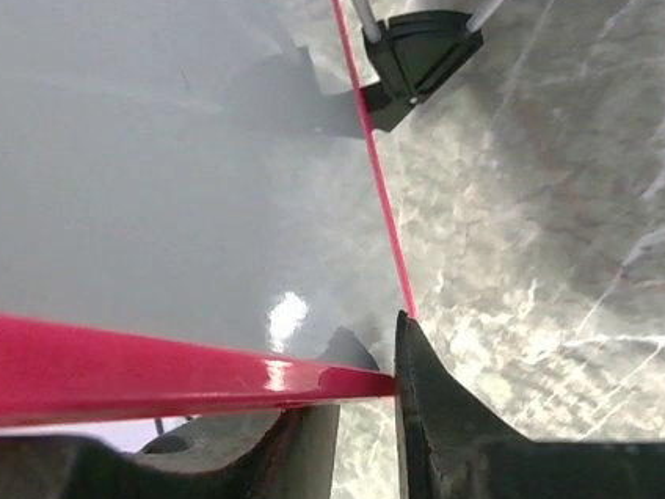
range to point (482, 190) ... 252 millimetres.
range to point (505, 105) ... 231 millimetres.
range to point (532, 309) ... 240 millimetres.
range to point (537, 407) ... 248 millimetres.
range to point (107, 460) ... 34 millimetres.
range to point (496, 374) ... 267 millimetres.
